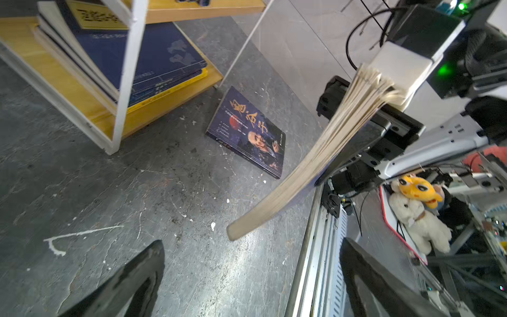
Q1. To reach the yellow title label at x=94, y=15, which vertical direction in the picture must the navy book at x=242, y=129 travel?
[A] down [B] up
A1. [B] up

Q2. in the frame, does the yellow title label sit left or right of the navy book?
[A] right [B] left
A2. [B] left

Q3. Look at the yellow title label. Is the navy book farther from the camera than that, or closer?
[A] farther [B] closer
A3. [A] farther

